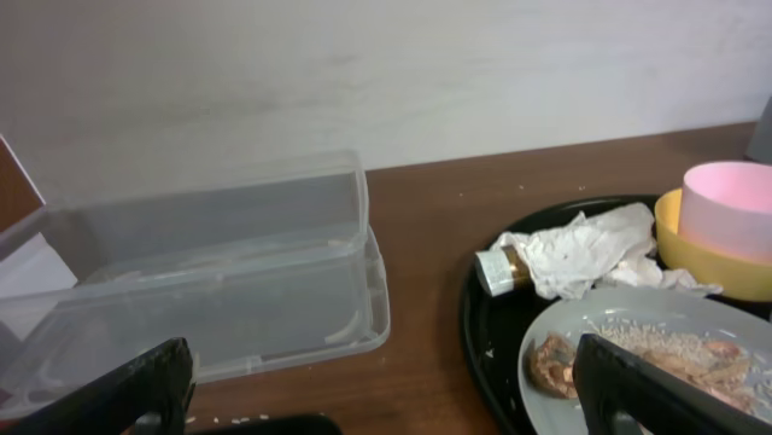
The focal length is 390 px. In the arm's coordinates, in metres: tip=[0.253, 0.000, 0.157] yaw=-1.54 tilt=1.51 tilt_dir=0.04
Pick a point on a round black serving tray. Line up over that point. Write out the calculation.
Round black serving tray: at (497, 319)
Where the gripper would land: below the image
Gap right in the image ≈ 0.071 m
Gap up in the image ≈ 0.174 m
Image right, in the arm's axes = (cos(yaw), sin(yaw)) = (cos(-1.54), sin(-1.54)) = (0.031, -1.000)
Image up, in the arm's axes = (-sin(yaw), cos(yaw)) = (1.000, 0.031)
Move = gap right * image right + gap up * image up = 0.071 * (0.031, -1.000) + 0.174 * (1.000, 0.031) = (0.176, -0.066) m
New position = tip + move = (0.253, 0.000) + (0.176, -0.066) = (0.429, -0.066) m
Distance to move = sqrt(0.176^2 + (-0.066)^2) = 0.188 m
Lined up before moving (within 0.02 m)? 0.188 >= 0.02, so no
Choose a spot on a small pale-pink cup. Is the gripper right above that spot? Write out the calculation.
Small pale-pink cup: at (725, 222)
Where the gripper would land: below the image
Gap right in the image ≈ 0.236 m
Gap up in the image ≈ 0.179 m
Image right, in the arm's axes = (cos(yaw), sin(yaw)) = (cos(-1.54), sin(-1.54)) = (0.031, -1.000)
Image up, in the arm's axes = (-sin(yaw), cos(yaw)) = (1.000, 0.031)
Move = gap right * image right + gap up * image up = 0.236 * (0.031, -1.000) + 0.179 * (1.000, 0.031) = (0.186, -0.230) m
New position = tip + move = (0.253, 0.000) + (0.186, -0.230) = (0.439, -0.230) m
Distance to move = sqrt(0.186^2 + (-0.230)^2) = 0.296 m
Lined up (within 0.02 m)? 0.296 >= 0.02, so no
